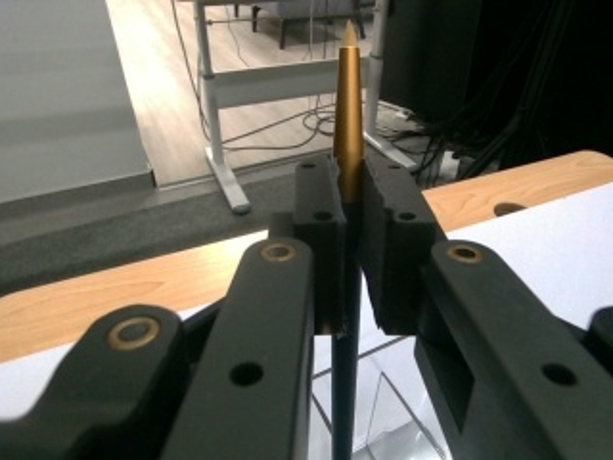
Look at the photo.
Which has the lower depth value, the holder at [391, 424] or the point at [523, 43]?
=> The holder at [391, 424] is closest.
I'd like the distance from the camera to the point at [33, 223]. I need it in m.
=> Depth: 1.500 m.
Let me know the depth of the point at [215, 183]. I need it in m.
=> Close to 1.747 m.
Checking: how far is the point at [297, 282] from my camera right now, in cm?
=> Close to 7.1 cm.
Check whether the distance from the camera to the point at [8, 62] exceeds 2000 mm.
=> No.
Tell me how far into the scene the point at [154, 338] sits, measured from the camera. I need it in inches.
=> Depth: 2.4 in.
